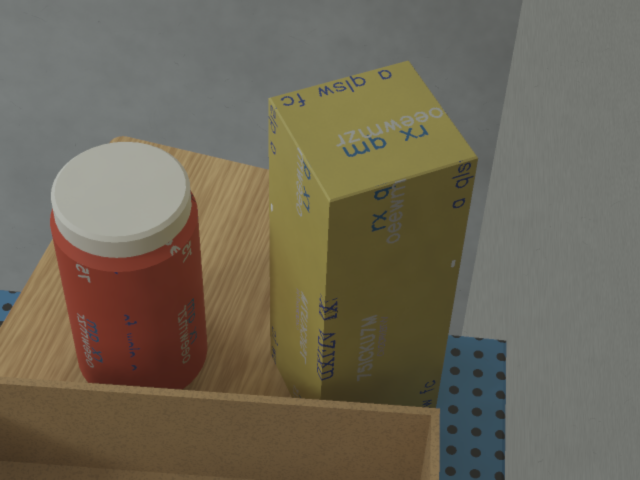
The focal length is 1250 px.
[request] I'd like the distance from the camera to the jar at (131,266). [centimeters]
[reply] 59.5 cm
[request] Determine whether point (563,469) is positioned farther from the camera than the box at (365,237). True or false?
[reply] true
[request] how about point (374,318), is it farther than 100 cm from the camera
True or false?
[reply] false
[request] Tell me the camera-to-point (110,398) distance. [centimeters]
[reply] 60.5 cm
